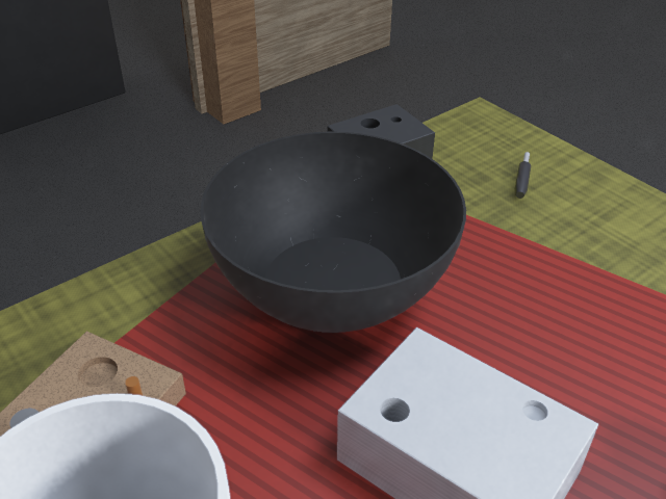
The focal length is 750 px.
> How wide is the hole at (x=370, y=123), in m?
0.014
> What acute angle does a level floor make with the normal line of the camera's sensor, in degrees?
40
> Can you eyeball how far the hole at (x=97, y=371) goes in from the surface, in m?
0.005
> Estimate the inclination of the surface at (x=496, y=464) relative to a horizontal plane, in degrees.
0
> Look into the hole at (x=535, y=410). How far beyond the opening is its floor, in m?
0.004
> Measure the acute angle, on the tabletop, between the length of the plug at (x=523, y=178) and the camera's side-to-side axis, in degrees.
74
